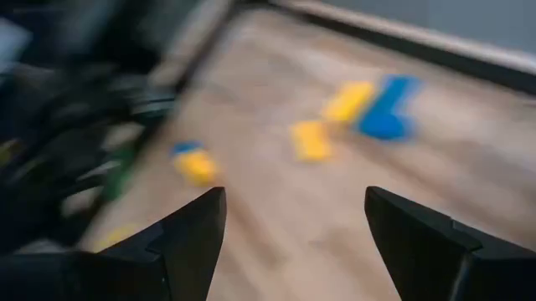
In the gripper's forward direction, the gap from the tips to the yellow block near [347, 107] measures twenty-seven centimetres.
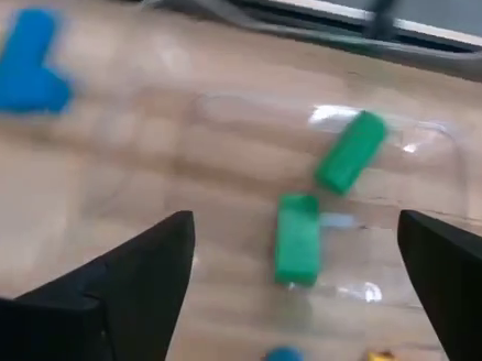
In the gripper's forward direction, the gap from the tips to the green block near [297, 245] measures twelve centimetres.
